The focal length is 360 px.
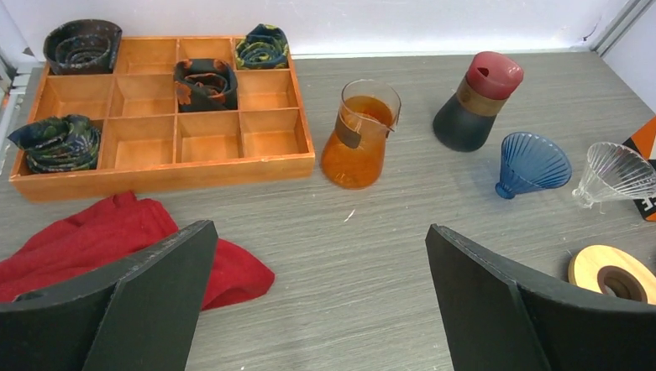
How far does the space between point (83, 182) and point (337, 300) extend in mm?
325

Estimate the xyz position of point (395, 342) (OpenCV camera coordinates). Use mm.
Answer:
(74, 174, 398)

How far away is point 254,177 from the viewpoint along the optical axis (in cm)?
48.0

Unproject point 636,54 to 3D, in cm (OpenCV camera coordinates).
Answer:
(66.7, -28.3, 78.6)

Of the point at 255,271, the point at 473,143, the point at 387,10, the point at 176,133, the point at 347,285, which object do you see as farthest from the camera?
the point at 387,10

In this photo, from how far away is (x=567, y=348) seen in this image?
64mm

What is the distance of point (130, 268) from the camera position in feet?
0.302

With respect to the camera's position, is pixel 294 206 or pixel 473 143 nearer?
pixel 294 206

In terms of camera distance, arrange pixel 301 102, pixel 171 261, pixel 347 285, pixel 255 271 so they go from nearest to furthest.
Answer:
pixel 171 261 → pixel 255 271 → pixel 347 285 → pixel 301 102

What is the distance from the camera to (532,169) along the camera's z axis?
0.511m

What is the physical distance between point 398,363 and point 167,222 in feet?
0.974

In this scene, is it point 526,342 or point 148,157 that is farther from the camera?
point 148,157

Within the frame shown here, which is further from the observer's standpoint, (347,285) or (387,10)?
(387,10)

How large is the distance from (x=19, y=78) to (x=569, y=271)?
0.840 meters

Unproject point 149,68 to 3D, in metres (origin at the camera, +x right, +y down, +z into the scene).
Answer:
(-0.278, -0.182, 0.558)

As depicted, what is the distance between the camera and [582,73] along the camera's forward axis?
761mm

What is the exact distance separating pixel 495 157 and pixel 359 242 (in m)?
0.284

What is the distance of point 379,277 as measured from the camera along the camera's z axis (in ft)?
1.442

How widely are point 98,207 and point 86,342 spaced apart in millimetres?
408

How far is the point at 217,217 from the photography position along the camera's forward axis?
0.453 meters

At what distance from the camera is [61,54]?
19.37 inches

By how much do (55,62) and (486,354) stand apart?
588 millimetres

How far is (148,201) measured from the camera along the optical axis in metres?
0.421
